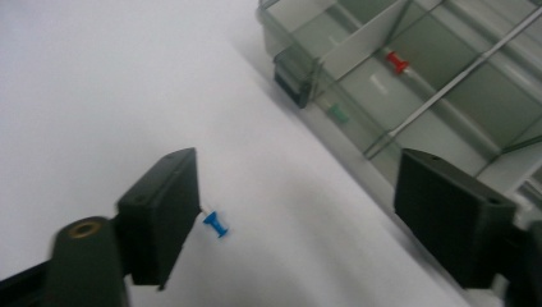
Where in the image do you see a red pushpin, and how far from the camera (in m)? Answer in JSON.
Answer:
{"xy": [398, 62], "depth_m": 0.171}

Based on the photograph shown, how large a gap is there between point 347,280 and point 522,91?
0.402 ft

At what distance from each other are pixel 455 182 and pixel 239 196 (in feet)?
0.37

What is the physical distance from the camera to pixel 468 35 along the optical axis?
7.13 inches

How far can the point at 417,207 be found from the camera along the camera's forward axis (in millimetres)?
78

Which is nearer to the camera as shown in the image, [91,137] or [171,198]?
[171,198]

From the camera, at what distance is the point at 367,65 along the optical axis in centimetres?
17.6

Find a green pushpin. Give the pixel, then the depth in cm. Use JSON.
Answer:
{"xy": [336, 114], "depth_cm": 15.2}

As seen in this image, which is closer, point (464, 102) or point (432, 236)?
point (432, 236)

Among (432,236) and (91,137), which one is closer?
(432,236)

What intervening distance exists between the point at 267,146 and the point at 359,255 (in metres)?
0.08

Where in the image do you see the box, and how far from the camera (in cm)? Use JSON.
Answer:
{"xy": [357, 51], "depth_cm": 15.5}

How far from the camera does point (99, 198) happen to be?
161 millimetres

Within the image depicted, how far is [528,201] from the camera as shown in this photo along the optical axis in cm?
15.1

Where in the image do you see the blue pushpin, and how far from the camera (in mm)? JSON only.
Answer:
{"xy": [217, 225], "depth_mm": 149}

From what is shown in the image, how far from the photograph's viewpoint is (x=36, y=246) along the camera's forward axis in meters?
0.15

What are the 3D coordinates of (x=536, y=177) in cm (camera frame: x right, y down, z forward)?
(14.7, 1.3, 15.2)

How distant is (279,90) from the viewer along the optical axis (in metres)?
0.18

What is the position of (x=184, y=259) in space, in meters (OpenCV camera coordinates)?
(-0.046, 0.057, 0.150)

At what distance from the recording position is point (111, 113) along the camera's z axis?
0.18 m

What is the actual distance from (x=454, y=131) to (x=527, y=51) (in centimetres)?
7.6
